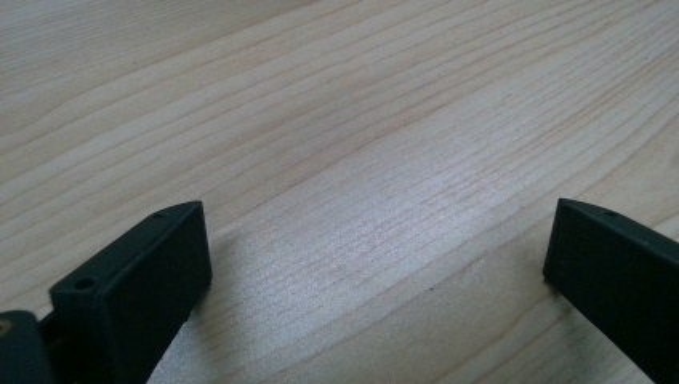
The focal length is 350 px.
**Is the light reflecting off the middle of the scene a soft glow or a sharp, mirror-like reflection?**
A soft glow

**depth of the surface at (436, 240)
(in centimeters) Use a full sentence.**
The estimated depth of the surface at (436, 240) from the camera is 13.3 cm.

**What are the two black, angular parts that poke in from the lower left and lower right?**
The gripper's fingers

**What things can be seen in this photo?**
A pale surface with wood grain and two black gripper fingers are in view.

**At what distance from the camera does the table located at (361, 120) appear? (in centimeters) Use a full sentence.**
The camera is separated from the table located at (361, 120) by 16.1 cm.

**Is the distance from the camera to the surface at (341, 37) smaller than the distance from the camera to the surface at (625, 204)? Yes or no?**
No

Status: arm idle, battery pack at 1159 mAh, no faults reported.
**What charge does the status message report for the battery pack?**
The battery pack is reported at 1159 mAh.

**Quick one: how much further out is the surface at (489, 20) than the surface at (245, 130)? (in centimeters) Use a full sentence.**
The camera's distance to the surface at (489, 20) is greater than its distance to the surface at (245, 130) by 3.1 cm.

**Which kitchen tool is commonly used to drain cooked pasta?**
A colander

